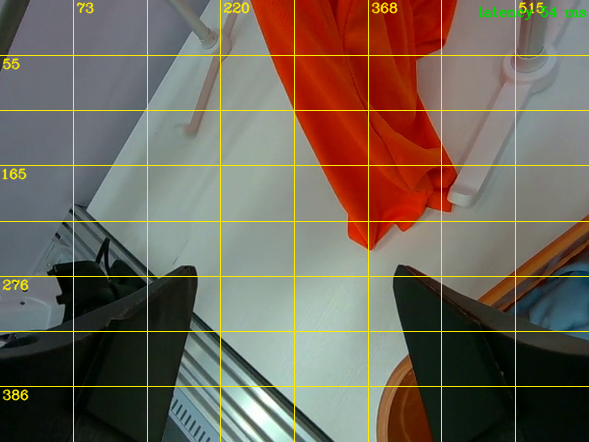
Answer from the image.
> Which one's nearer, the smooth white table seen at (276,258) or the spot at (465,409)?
The spot at (465,409).
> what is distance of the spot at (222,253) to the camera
About 22.2 in.
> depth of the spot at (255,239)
About 21.4 in.
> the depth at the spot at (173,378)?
About 4.9 in.
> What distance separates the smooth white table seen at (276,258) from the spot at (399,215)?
About 7.3 in.
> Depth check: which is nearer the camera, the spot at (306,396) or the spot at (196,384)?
The spot at (306,396).
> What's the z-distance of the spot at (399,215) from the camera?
About 17.2 in.
